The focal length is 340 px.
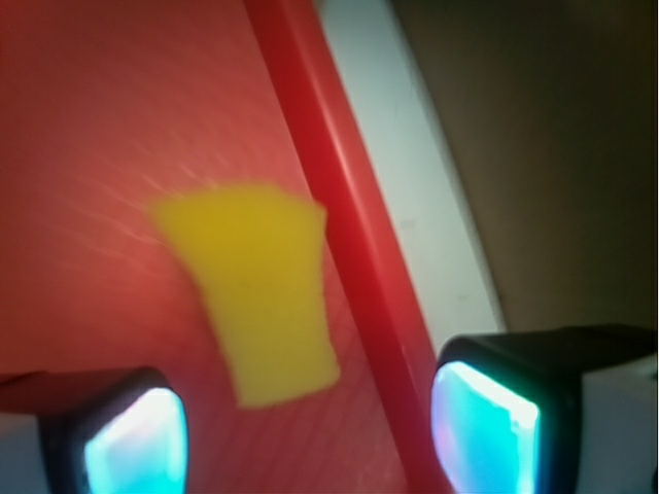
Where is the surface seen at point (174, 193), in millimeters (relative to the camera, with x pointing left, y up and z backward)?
(44, 18, -107)

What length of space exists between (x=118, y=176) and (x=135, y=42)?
0.146ft

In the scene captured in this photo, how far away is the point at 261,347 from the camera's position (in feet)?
0.305

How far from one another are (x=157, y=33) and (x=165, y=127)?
3.2 centimetres

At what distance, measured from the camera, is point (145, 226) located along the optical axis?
105mm

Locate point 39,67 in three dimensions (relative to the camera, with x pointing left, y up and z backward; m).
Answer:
(0.086, 0.058, -0.096)

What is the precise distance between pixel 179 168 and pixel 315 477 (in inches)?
4.56

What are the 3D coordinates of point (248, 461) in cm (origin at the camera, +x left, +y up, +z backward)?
(2.2, -7.1, -11.2)

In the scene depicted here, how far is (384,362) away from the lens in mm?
119

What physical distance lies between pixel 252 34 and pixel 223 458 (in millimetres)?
145

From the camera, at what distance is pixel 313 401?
4.64 inches

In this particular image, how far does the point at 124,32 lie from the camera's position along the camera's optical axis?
0.339ft

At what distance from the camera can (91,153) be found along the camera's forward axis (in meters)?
0.101

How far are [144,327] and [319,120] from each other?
86 mm

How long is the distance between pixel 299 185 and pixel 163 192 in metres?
0.044

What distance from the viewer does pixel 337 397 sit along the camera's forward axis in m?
0.120

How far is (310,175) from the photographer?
0.382 feet

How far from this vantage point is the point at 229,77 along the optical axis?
0.112 metres
